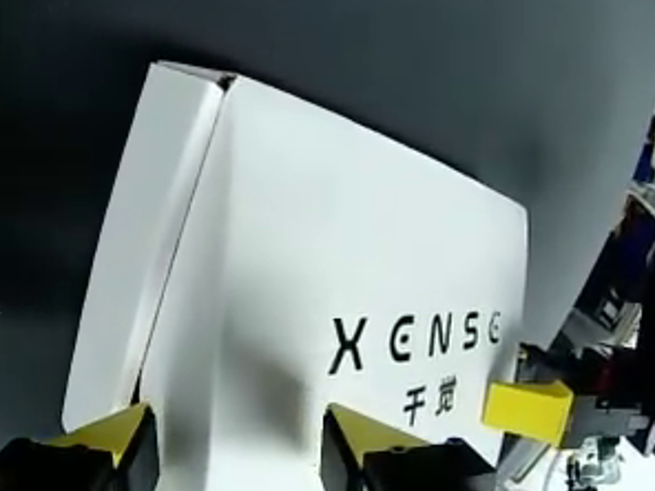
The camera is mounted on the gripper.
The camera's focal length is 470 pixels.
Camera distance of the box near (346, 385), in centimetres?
Approximately 13.0 cm.
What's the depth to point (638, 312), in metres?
Close to 3.452 m.
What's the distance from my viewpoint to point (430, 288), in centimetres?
Its depth is about 16.0 cm.
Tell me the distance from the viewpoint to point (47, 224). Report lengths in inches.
Looks like 4.7 in.
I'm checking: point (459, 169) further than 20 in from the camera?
no
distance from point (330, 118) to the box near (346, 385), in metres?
Looks like 0.074 m.
